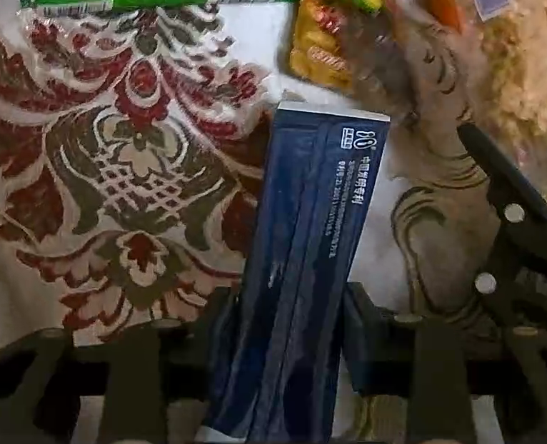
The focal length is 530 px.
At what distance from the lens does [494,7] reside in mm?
180

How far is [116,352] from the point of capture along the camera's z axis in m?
0.09

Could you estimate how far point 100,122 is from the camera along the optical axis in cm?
19.7

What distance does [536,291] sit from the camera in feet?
0.53

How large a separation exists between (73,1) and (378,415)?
0.675ft

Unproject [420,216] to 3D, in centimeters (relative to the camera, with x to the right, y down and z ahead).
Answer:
(6.3, -0.2, 22.4)

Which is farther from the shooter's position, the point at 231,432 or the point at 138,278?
the point at 138,278

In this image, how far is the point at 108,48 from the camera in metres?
0.20

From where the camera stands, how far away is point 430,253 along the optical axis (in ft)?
0.72

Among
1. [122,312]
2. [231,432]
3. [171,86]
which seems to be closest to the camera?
[231,432]

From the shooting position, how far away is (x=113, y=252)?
0.585 ft

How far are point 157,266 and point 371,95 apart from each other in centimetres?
12.5

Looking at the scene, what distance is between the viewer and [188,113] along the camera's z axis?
213mm

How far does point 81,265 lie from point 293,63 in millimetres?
127

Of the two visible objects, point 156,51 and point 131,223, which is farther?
point 156,51

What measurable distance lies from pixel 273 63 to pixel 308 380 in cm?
15.2

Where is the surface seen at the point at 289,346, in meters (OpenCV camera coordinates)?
(0.004, 0.032, 0.132)

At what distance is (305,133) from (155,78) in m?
0.07

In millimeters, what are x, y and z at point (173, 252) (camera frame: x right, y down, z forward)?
(-35, 11, 185)

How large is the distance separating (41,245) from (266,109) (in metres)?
0.11

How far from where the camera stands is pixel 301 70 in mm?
230

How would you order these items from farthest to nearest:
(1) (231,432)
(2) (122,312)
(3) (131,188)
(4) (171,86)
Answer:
(4) (171,86) → (3) (131,188) → (2) (122,312) → (1) (231,432)

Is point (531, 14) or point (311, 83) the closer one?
point (531, 14)
